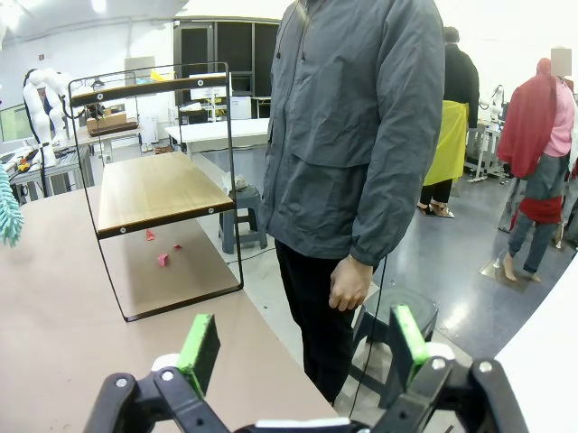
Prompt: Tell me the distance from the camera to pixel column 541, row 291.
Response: The image puts pixel column 541, row 291 at a depth of 6 ft.

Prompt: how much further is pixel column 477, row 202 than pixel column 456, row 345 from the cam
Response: From the viewpoint, pixel column 477, row 202 is farther than pixel column 456, row 345 by approximately 6 ft.

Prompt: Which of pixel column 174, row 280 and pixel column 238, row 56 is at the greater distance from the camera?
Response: Between pixel column 238, row 56 and pixel column 174, row 280, the one that lies farther from the camera is pixel column 238, row 56.

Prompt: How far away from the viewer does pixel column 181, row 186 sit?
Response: The distance from the camera to pixel column 181, row 186 is 2 ft.

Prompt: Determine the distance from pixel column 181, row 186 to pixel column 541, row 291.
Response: Between pixel column 181, row 186 and pixel column 541, row 291, the distance is 8 ft.

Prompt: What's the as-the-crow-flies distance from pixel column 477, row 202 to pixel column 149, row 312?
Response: The distance of pixel column 477, row 202 from pixel column 149, row 312 is about 12 ft.

